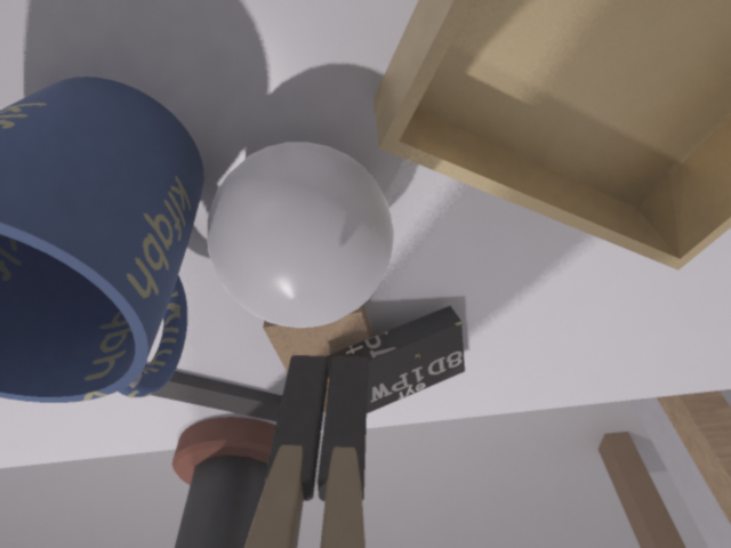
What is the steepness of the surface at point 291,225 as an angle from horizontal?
44 degrees

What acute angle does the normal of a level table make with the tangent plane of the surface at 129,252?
1 degree

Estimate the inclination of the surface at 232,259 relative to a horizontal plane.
40 degrees

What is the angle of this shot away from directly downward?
43 degrees

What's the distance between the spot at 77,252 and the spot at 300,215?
0.06 m

